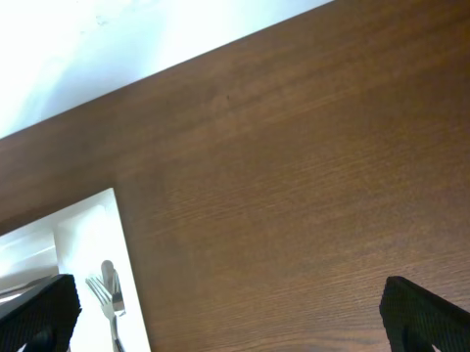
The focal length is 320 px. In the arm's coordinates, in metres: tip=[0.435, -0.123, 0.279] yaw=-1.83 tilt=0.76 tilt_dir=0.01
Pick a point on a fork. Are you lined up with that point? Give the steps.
Fork: at (106, 299)
Going straight down, the gripper lands at: (289, 277)
Offset right in the picture ≈ -0.232 m
Offset up in the picture ≈ -0.030 m
Picture right, in the arm's axes = (cos(yaw), sin(yaw)) = (cos(-1.83), sin(-1.83)) = (-0.256, -0.967)
Picture up, in the arm's axes = (-sin(yaw), cos(yaw)) = (0.967, -0.256)
Move = offset right × picture right + offset up × picture up = -0.232 × (-0.256, -0.967) + (-0.030) × (0.967, -0.256) = (0.030, 0.232) m
Target = tip + move = (0.435, -0.123) + (0.030, 0.232) = (0.465, 0.109) m
Length of the move = √(0.030² + 0.232²) = 0.234 m
Lined up (within 0.02 m)? 0.234 ≥ 0.02, so no
